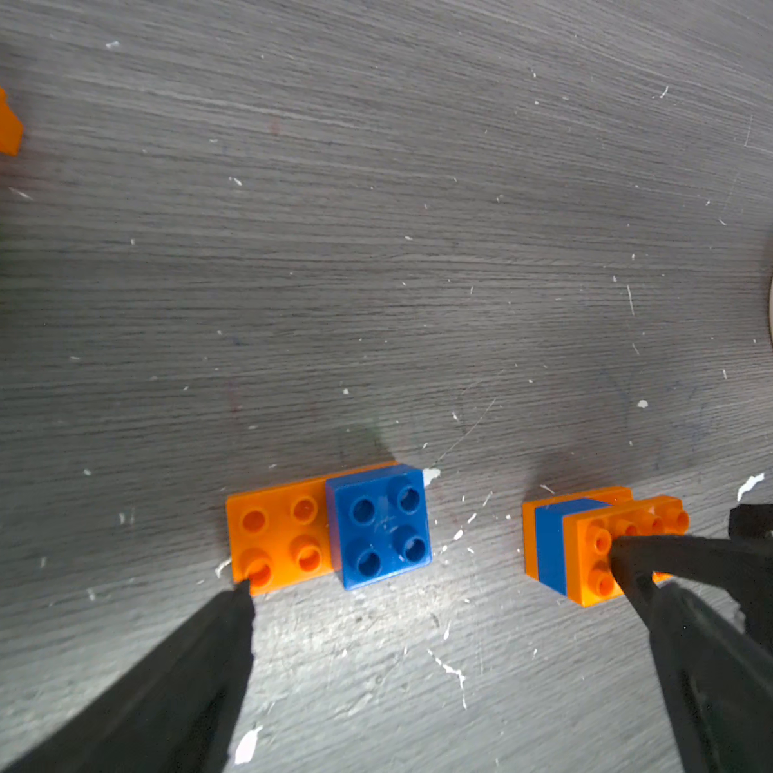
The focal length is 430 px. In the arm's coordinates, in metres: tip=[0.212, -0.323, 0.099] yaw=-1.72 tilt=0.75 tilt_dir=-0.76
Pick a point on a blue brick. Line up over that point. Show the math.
Blue brick: at (376, 500)
Where the gripper would land: (369, 558)
Gap right in the image ~ 0.003 m
Gap up in the image ~ 0.017 m
Image right, in the arm's axes = (cos(yaw), sin(yaw)) = (cos(-1.72), sin(-1.72)) = (-0.149, -0.989)
Image up, in the arm's axes = (-sin(yaw), cos(yaw)) = (0.989, -0.149)
Move = gap right * image right + gap up * image up = 0.003 * (-0.149, -0.989) + 0.017 * (0.989, -0.149) = (0.016, -0.005) m
New position = tip + move = (0.212, -0.323) + (0.016, -0.005) = (0.228, -0.328) m
Length of the move = sqrt(0.016**2 + (-0.005)**2) = 0.017 m
Already lined up (within 0.02 m)? 0.017 < 0.02, so yes
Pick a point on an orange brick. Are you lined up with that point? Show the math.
Orange brick: at (277, 519)
Where the gripper would land: (369, 558)
Gap right in the image ~ -0.026 m
Gap up in the image ~ 0.009 m
Image right, in the arm's axes = (cos(yaw), sin(yaw)) = (cos(-1.72), sin(-1.72)) = (-0.149, -0.989)
Image up, in the arm's axes = (-sin(yaw), cos(yaw)) = (0.989, -0.149)
Move = gap right * image right + gap up * image up = -0.026 * (-0.149, -0.989) + 0.009 * (0.989, -0.149) = (0.013, 0.024) m
New position = tip + move = (0.212, -0.323) + (0.013, 0.024) = (0.225, -0.299) m
Length of the move = sqrt(0.013**2 + 0.024**2) = 0.027 m
Lined up (within 0.02 m)? 0.027 >= 0.02, so no
